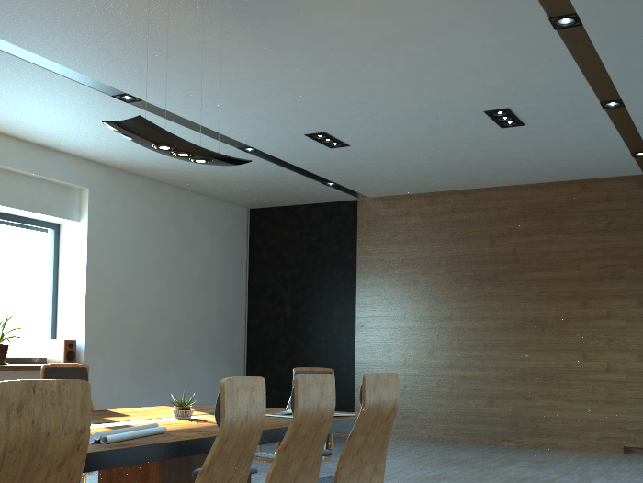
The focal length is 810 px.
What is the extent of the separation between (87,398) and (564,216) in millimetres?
9607

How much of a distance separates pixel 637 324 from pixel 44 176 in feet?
25.6

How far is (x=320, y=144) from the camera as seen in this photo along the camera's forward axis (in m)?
9.77

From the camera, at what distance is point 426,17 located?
617 centimetres

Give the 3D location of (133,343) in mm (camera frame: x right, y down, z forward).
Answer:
(-2613, 1418, 11262)

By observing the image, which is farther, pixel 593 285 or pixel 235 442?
pixel 593 285

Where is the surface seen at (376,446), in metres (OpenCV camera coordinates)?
(0.34, 1.26, 4.92)

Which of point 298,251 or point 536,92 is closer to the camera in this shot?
point 536,92

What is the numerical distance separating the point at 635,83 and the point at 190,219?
23.4 ft

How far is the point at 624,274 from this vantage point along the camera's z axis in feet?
35.6

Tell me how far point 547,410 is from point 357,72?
19.8 feet

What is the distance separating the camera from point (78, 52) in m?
7.01

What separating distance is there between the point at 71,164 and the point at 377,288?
4832mm

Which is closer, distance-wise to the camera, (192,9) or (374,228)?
(192,9)

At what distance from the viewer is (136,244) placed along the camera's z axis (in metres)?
11.5

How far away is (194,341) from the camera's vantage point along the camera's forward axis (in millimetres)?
12464

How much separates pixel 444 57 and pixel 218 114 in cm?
272

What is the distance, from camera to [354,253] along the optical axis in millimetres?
12933

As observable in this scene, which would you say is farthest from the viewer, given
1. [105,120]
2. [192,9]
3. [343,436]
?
[343,436]

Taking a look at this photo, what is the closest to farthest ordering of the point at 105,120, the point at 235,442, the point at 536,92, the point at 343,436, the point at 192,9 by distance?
1. the point at 235,442
2. the point at 192,9
3. the point at 536,92
4. the point at 105,120
5. the point at 343,436

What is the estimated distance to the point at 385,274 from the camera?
41.1 feet

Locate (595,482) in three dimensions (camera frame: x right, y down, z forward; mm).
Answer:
(2761, 2415, 7969)

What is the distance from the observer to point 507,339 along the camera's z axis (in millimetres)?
11470
